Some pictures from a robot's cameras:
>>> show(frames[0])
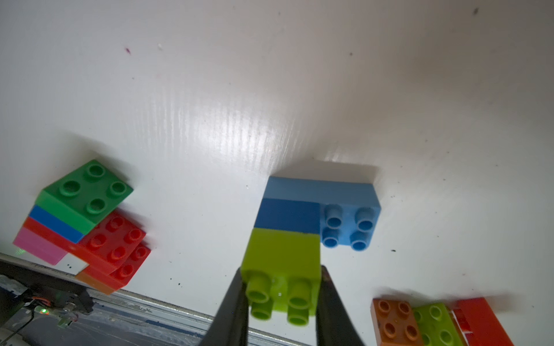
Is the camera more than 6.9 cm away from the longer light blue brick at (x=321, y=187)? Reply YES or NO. YES
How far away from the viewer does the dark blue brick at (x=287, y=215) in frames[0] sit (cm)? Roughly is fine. 10
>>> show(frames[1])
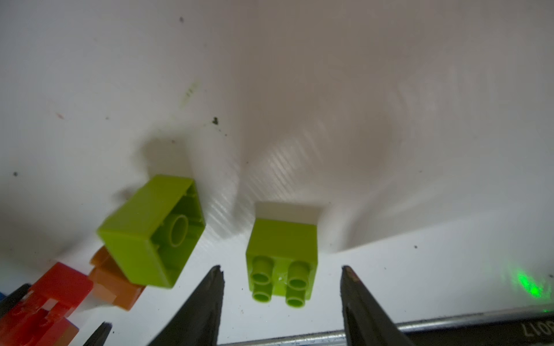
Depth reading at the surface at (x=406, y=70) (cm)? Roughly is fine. 6
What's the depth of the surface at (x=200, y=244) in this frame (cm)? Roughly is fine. 12
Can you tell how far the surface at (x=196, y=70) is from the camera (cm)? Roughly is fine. 7
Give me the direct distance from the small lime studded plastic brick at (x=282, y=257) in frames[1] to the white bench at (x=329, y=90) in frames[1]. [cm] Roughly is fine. 7
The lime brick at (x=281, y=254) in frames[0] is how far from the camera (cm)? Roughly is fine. 8
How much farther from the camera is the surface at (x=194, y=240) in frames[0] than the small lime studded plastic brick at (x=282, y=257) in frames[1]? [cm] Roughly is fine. 8
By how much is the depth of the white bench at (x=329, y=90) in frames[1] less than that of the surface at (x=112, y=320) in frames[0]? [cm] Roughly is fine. 22
